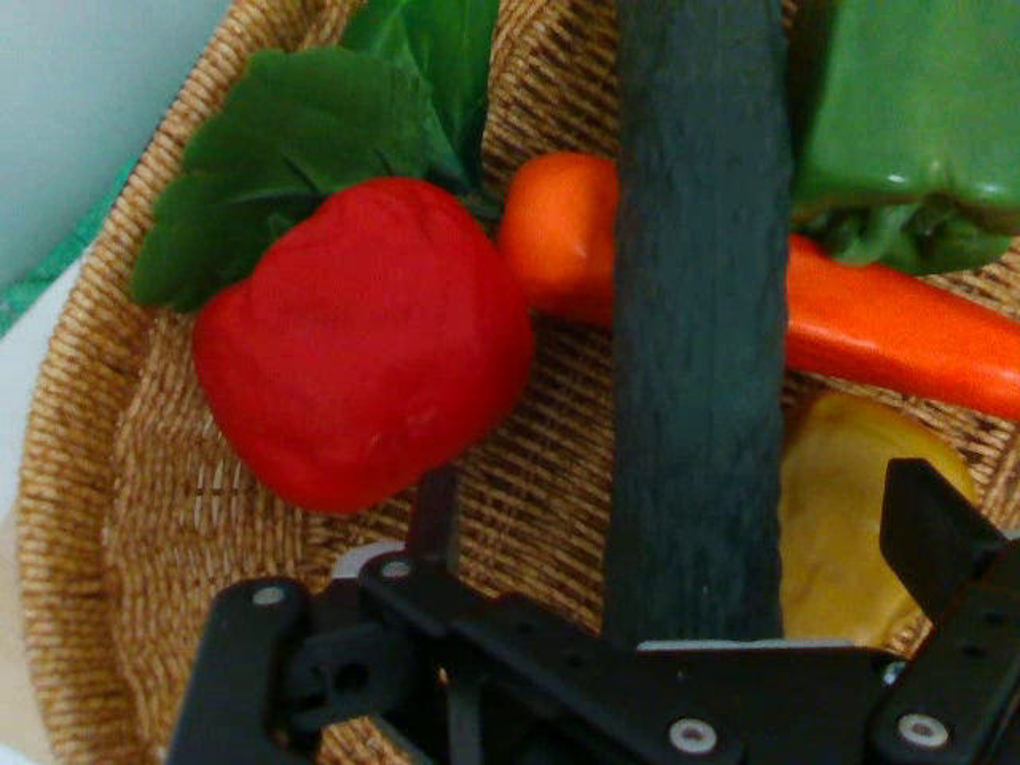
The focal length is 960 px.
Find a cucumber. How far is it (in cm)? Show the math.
Position in the image: (700, 321)
Opposite edges: (613, 319), (785, 323)
Apparent size = √((785 − 613)² + (323 − 319)²) = 172 px
Actual size ≈ 3.6 cm
Depth = focal length × actual size ÷ apparent size = 960 × 3.6 ÷ 172 = 20.1 cm
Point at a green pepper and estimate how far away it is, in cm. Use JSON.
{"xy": [915, 112], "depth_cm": 21.6}
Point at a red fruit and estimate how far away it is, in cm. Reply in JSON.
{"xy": [360, 343], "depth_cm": 20.4}
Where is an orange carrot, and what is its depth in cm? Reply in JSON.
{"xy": [893, 327], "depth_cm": 24.1}
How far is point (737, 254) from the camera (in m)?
0.204
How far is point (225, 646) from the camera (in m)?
0.118
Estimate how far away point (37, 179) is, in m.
0.494
